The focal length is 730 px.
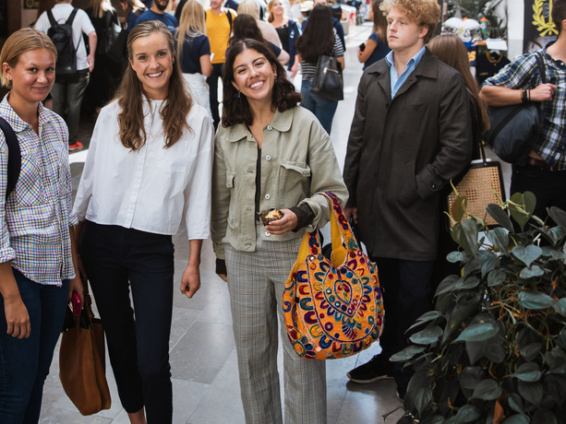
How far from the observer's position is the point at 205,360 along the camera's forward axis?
13.2 ft

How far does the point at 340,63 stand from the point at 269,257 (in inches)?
198

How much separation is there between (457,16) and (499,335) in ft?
31.7

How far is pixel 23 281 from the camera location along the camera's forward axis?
2.57 metres

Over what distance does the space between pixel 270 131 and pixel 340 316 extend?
0.76 meters

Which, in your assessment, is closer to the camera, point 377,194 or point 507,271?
point 507,271

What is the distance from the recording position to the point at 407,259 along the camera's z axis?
337 centimetres

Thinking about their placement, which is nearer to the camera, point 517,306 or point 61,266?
point 517,306

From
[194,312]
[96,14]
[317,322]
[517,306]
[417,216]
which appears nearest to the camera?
[517,306]

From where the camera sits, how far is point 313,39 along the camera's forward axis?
7204 mm

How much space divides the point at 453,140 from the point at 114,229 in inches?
60.2

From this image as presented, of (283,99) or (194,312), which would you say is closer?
(283,99)

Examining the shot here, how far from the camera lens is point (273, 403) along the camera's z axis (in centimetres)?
305

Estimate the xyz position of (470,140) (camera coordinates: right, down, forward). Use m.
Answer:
(0.85, -0.33, 3.28)

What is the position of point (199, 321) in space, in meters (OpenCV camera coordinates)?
(-0.51, 0.67, 4.53)

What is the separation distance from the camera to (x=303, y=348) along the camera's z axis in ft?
8.75

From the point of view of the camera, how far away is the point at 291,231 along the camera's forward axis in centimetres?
276

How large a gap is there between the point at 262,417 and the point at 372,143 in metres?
1.33

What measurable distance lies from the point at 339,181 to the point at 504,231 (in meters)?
1.00

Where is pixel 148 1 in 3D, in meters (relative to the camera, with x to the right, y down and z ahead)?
(-1.94, -3.05, 10.77)

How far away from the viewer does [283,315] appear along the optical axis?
2718 millimetres

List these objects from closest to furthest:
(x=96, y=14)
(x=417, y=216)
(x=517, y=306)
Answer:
1. (x=517, y=306)
2. (x=417, y=216)
3. (x=96, y=14)

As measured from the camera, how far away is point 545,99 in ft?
11.9
